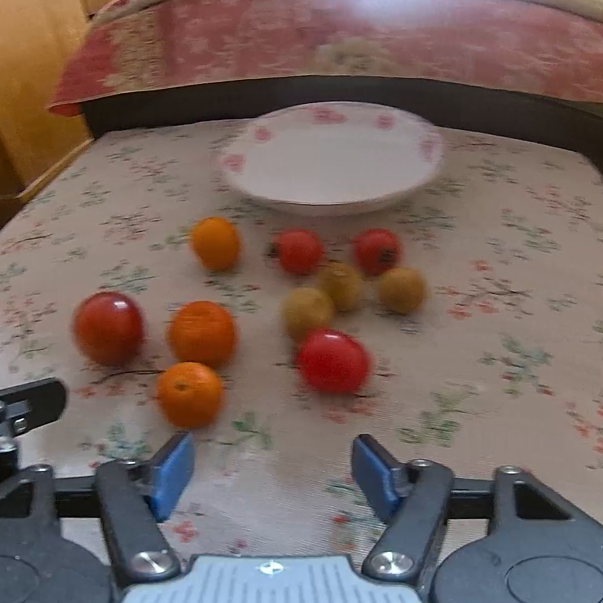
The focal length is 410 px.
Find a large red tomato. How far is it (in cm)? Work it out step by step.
Pixel: (109, 328)
Opposite edges: (108, 291), (108, 367)
Size in pixels = 367 - 291 = 76 px
Physical size ≈ 4.1 cm
Depth = focal length · physical size / size in pixels = 410 · 4.1 / 76 = 22.1 cm
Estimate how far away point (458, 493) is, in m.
0.080
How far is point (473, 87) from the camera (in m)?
0.299
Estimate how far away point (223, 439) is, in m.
0.191
